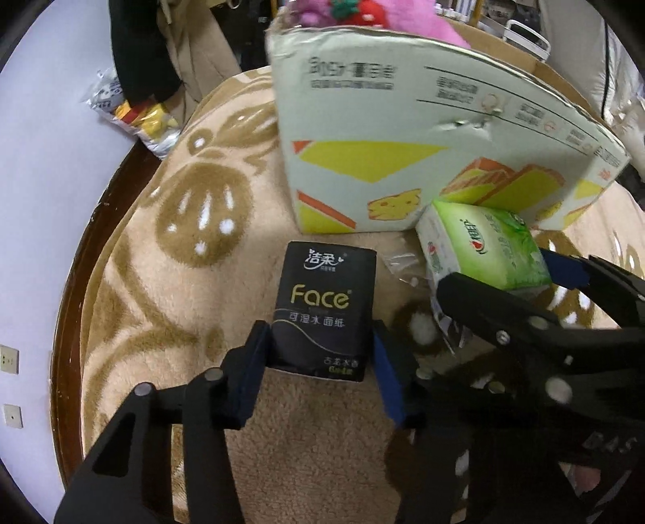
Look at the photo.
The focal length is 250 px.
Operator: Which of the spot at pixel (430, 337) and the spot at pixel (236, 380) is at the front, depth-wise?
Robot: spot at pixel (236, 380)
Operator: Is the spot at pixel (467, 160) further away from the camera than the spot at pixel (363, 433)?
Robot: no
Operator: how about the spot at pixel (427, 145), is it farther than 1 inch from the camera
Robot: yes
Operator: What's the depth to the spot at pixel (314, 182), in inches? Digits only.
Robot: 4
